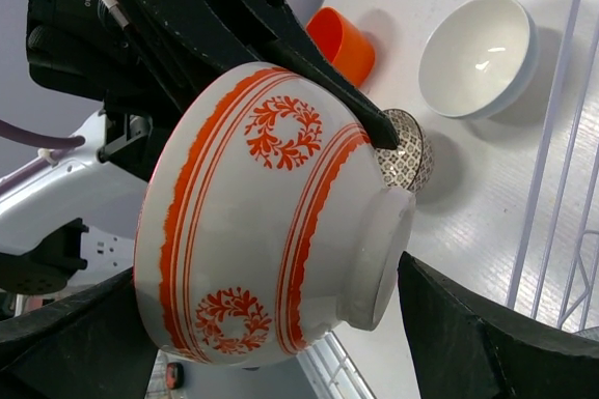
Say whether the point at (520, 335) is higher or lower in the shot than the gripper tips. Lower.
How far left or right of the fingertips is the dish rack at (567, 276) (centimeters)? Right by 24.0 cm.
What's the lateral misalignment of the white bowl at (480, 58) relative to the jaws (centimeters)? Right by 19.2 cm.
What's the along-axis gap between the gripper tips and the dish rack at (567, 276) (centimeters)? ~10.5 cm.
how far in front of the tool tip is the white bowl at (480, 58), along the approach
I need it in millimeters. ~316 mm.
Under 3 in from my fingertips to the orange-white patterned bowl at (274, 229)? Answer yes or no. Yes.
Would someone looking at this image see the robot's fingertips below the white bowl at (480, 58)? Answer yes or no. Yes.
